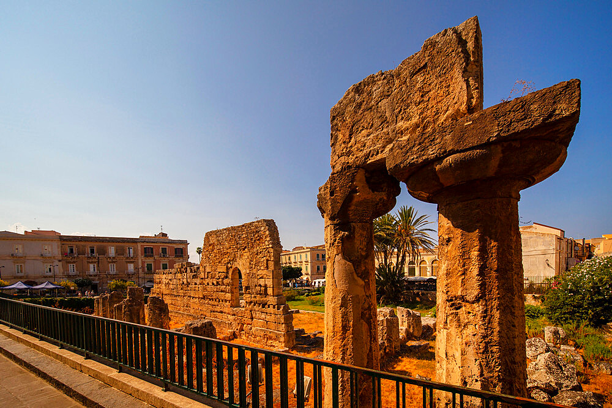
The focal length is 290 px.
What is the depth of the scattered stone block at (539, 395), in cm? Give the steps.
Edges: (530, 392), (551, 398)
Actual size ≈ 37.2 cm
Apparent size = sqrt((551 - 530)^2 + (398 - 392)^2) = 22 px
Distance from the camera = focal length * actual size / apparent size = 290 * 37.2 / 22 = 490.4 cm
